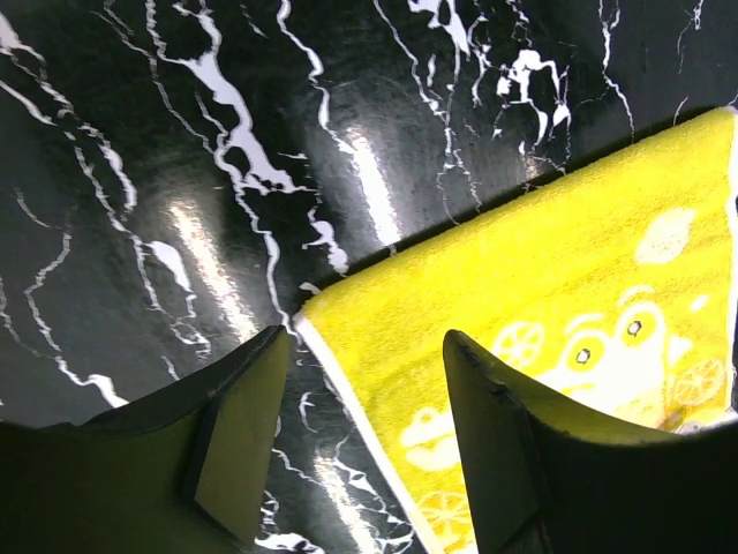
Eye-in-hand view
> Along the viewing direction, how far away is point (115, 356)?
208 millimeters
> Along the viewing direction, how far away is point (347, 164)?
201 millimeters
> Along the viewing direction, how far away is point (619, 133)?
226 millimeters
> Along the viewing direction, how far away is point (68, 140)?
173 millimeters
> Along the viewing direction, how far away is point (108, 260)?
192 millimeters
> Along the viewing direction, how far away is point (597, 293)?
251 millimeters
